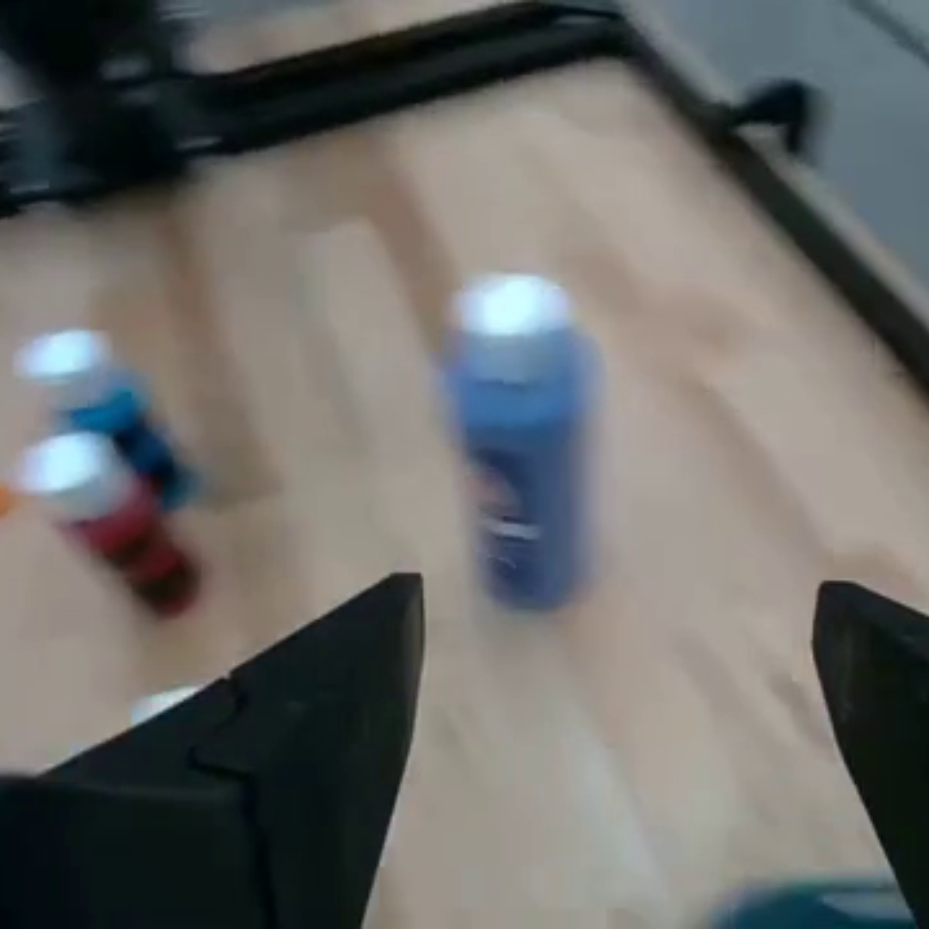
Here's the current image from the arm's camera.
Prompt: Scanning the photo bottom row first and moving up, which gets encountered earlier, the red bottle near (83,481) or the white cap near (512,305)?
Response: the red bottle

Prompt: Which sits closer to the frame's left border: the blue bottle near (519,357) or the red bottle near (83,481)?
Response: the red bottle

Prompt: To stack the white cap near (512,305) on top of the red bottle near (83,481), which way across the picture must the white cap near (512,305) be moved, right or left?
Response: left

